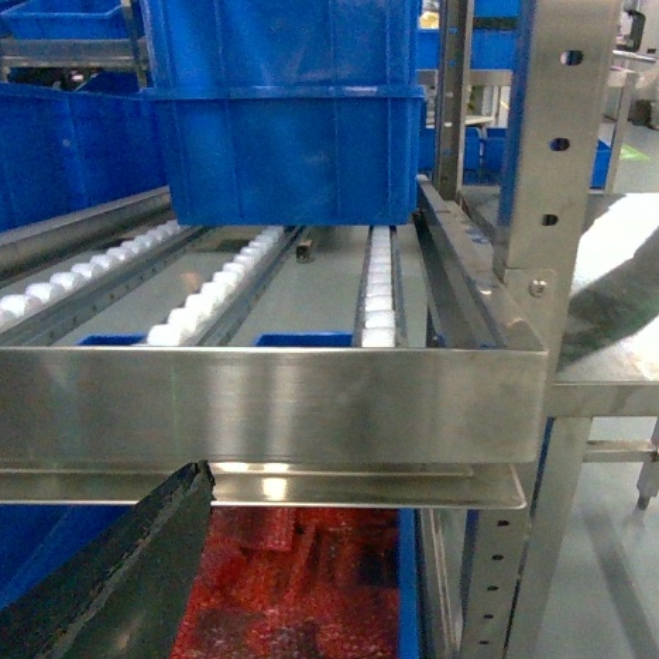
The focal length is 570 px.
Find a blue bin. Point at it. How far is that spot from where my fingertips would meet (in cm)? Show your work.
Where the fingertips would meet: at (433, 478), depth: about 10.1 cm
Blue bin: at (209, 43), depth: about 66.9 cm
Forward = object depth - fingertip depth = 66.9 - 10.1 = 56.8 cm
Right of the fingertips: about -21.5 cm
Down from the fingertips: about -38.8 cm
Straight-line distance = sqrt(forward^2 + right^2 + down^2) = sqrt(56.8^2 + (-21.5)^2 + (-38.8)^2) = 72.1 cm
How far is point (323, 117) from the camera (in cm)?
69.1
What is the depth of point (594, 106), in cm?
34.0
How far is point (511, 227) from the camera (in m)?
0.38
